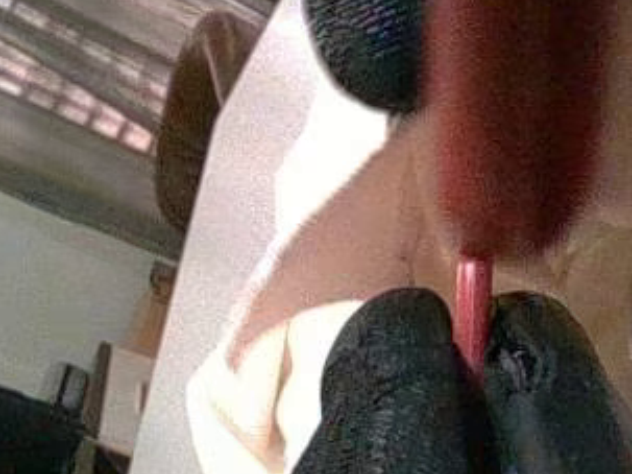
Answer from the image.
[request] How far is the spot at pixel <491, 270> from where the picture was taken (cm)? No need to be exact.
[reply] 8
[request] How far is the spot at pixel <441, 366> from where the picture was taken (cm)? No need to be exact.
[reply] 7
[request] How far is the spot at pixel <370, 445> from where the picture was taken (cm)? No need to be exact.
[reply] 6
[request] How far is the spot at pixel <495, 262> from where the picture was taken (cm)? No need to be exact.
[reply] 8
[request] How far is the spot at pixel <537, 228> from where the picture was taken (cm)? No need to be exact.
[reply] 8
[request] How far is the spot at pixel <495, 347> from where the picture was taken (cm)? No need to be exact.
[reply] 8
